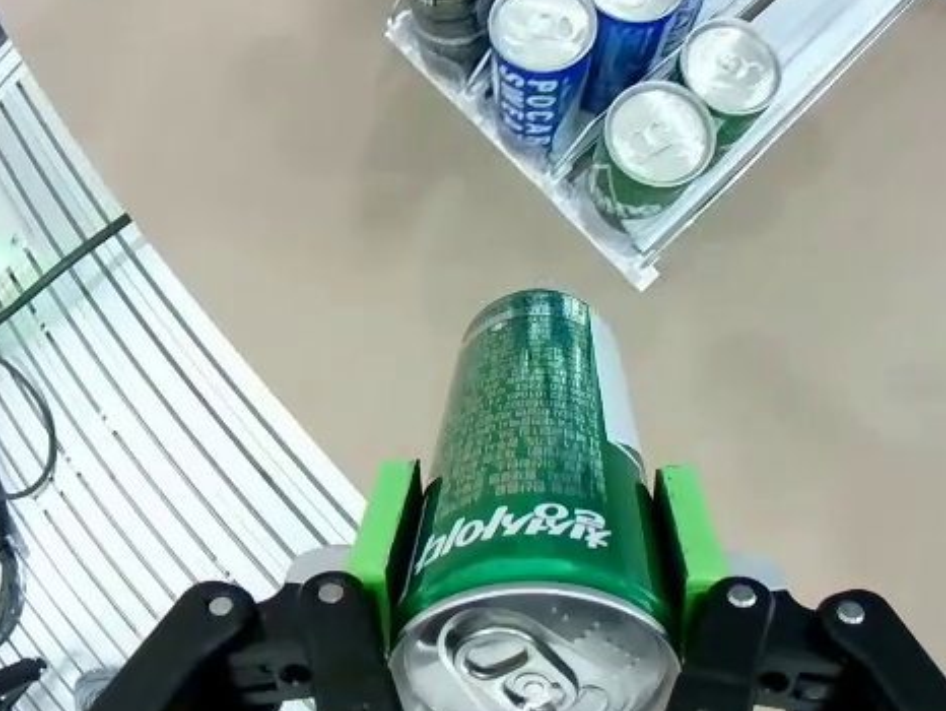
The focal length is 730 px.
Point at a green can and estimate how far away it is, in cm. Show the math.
Pixel: (658, 131)
Endpoints: (606, 115), (683, 188)
Apparent size = sqrt((683 - 606)^2 + (188 - 115)^2) = 106 px
Actual size: about 4.9 cm
Depth = focal length * actual size / apparent size = 730 * 4.9 / 106 = 33.7 cm
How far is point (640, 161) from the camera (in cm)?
32.9
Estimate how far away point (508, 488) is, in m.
0.117
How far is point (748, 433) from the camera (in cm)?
45.2
